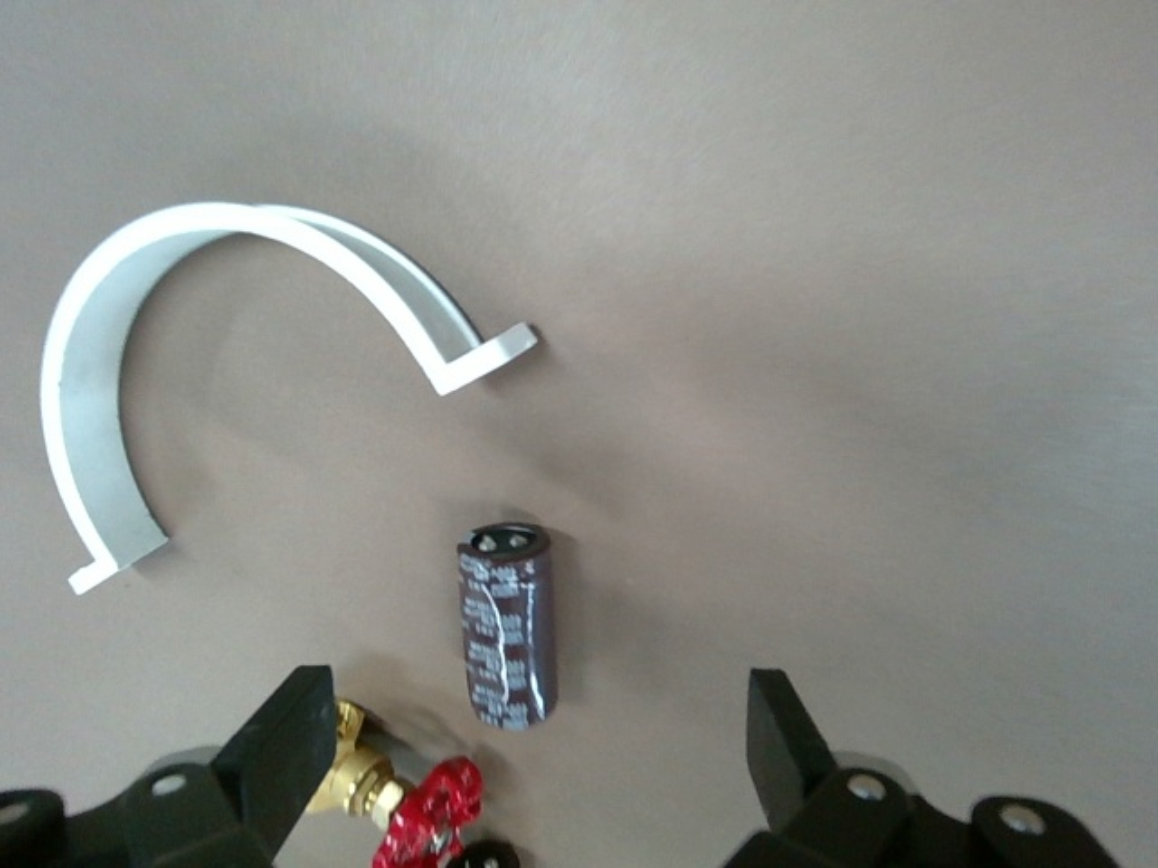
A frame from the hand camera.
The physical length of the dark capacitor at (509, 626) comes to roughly 6.6 centimeters.
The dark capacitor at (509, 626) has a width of 2.9 centimeters.
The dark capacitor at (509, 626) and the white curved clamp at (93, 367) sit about 17.3 centimeters from each other.
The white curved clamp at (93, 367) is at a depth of 24.3 centimeters.
